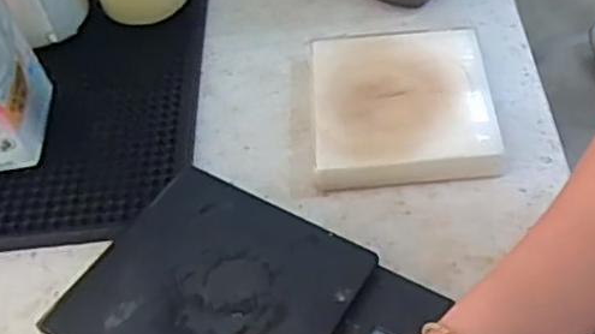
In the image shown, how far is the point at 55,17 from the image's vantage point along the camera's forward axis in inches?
21.28

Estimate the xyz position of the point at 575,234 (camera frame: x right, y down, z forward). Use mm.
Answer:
(112, 28, 286)

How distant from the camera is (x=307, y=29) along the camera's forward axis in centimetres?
56.3

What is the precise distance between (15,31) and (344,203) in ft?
0.76

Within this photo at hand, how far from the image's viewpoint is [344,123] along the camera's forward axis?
473 millimetres

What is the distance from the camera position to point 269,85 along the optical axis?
0.54m

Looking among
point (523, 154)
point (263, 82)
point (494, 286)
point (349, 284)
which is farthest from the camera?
point (263, 82)

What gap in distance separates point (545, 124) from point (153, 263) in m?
0.26

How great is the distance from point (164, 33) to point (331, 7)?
13.0cm

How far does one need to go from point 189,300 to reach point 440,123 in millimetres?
187

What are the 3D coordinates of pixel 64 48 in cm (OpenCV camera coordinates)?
(-16.7, -8.7, 55.8)

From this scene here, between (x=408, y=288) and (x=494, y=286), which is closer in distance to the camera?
(x=494, y=286)

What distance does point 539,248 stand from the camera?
0.29m

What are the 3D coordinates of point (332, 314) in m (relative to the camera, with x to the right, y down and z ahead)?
(0.019, 0.077, 0.392)

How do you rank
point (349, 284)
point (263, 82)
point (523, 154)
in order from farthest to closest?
point (263, 82) > point (523, 154) > point (349, 284)

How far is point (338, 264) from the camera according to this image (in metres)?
0.41

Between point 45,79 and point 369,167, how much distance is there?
0.23 meters

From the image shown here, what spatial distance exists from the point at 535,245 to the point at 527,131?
0.20 metres

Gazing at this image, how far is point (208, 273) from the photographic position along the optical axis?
41.7cm

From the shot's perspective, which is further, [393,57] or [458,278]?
[393,57]

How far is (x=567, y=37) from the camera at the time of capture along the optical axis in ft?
4.88

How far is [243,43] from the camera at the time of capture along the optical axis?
56.4cm

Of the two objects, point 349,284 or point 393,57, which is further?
point 393,57
